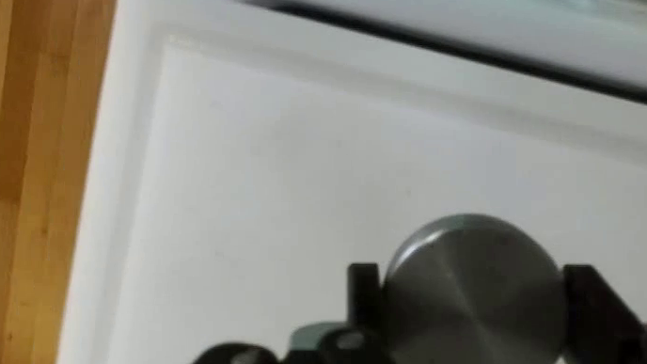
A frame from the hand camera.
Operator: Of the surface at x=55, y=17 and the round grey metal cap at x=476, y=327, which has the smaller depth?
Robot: The round grey metal cap at x=476, y=327.
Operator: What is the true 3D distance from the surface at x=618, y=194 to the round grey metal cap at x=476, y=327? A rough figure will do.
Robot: 127 millimeters.
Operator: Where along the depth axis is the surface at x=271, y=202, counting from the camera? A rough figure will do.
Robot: 264 millimeters.
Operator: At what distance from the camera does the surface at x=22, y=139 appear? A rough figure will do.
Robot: 1300 millimeters.
